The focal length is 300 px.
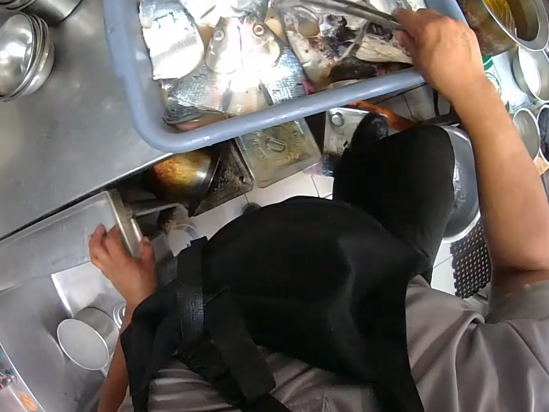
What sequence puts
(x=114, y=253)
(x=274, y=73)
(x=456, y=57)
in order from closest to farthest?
(x=456, y=57) → (x=274, y=73) → (x=114, y=253)

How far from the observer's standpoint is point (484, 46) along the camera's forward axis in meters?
0.473

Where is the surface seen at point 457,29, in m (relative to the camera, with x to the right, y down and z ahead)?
(0.211, -0.184, 0.242)

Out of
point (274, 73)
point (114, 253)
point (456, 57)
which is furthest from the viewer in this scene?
point (114, 253)

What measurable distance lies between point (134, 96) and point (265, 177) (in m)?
0.683

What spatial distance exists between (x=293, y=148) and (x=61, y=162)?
0.696 metres

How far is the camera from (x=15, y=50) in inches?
13.85

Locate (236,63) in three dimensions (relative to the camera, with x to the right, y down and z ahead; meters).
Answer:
(-0.049, -0.190, 0.366)

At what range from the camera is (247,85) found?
1.208ft

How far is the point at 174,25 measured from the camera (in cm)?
34.7

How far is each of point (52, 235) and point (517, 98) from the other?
111.8 cm

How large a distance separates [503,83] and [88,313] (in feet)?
4.588

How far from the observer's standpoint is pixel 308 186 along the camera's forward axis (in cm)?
131.7

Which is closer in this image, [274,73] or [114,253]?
[274,73]

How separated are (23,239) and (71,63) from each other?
377 mm

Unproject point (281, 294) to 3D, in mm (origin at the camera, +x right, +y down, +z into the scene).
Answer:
(7, 70, 230)

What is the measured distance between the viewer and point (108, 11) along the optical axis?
0.290 metres

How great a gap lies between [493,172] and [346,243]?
0.609 ft

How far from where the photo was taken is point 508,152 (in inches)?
9.58

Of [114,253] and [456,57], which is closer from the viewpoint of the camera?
[456,57]

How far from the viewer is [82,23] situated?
0.423 meters

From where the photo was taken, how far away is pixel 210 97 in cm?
37.1

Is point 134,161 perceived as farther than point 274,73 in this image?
Yes
